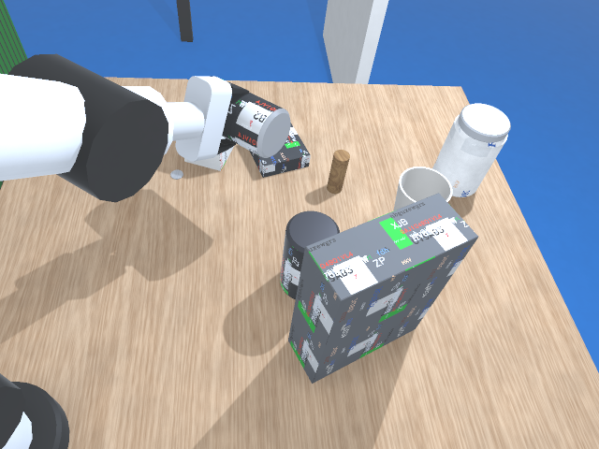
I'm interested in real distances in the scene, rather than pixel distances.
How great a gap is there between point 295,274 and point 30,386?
0.318 metres

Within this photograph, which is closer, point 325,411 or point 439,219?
point 439,219

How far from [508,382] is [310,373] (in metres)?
0.257

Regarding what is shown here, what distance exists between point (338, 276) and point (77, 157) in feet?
0.775

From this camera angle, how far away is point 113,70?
2.210 meters

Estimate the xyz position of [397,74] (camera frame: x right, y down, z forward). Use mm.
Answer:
(510, -783, 2413)

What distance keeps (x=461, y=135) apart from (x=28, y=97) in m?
0.572

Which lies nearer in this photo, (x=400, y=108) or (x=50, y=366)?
(x=50, y=366)

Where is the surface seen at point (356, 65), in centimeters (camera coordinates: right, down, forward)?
(22.7, -63.9, 185.4)

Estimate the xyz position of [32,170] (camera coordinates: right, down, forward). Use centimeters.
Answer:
(-19.3, -3.9, 33.3)

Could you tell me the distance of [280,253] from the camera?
0.676 metres

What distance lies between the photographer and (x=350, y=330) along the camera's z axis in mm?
476

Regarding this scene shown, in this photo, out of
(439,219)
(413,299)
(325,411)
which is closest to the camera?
(439,219)

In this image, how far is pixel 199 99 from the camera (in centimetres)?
51.7

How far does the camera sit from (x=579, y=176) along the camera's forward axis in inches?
81.40

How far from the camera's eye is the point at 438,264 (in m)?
0.455

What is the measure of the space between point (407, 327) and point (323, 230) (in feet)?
0.561

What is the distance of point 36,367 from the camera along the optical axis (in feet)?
1.794

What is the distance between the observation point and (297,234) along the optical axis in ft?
1.801

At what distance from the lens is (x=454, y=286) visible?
2.199ft

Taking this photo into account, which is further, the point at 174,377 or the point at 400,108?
the point at 400,108

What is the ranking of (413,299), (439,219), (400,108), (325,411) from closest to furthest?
(439,219)
(413,299)
(325,411)
(400,108)

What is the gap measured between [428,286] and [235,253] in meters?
0.289
